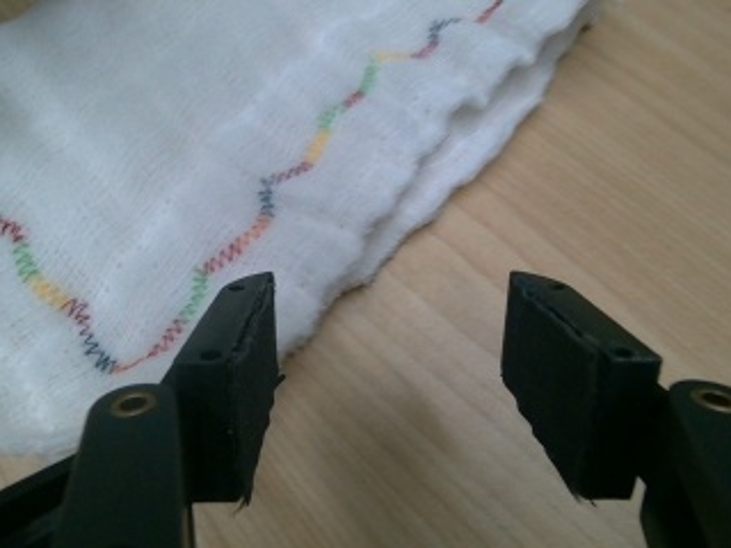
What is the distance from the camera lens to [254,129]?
0.147 m

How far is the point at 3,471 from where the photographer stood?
103 mm

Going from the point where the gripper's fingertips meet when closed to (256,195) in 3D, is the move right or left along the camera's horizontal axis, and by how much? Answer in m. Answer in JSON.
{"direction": "left", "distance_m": 0.035}

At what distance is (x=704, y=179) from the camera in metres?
0.175

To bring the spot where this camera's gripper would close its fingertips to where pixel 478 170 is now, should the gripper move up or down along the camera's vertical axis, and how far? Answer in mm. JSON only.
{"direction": "up", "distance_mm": 40}

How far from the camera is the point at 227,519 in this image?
0.113 meters

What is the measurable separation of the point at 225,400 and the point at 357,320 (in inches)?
2.86

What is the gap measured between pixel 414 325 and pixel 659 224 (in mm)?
91

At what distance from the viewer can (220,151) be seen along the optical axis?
0.466 ft

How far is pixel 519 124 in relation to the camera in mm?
175

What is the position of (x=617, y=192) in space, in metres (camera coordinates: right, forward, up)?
(0.084, 0.168, 0.027)

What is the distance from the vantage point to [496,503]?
12.1 cm

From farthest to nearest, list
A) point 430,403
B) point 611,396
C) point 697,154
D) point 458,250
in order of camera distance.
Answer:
point 697,154 → point 458,250 → point 430,403 → point 611,396

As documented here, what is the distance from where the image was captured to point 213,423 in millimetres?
67

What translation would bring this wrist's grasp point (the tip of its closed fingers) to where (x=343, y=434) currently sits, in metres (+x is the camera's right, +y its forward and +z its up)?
(-0.010, 0.011, -0.034)

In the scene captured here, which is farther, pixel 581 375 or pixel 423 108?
pixel 423 108

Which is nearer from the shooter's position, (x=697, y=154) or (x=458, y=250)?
(x=458, y=250)

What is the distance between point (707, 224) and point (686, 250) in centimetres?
1.4

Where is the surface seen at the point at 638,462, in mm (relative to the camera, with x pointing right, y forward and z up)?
(38, 70, -26)

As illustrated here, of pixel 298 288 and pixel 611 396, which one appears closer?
pixel 611 396

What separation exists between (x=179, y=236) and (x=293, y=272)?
0.109 feet

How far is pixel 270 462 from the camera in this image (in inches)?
4.68

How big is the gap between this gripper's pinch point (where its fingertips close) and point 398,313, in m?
0.027

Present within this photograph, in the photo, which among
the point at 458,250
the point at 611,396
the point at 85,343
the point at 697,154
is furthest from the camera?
the point at 697,154

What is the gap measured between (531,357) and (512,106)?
11.8cm

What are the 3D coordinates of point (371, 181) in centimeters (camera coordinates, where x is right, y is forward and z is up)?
(0.1, 14.2, 2.6)
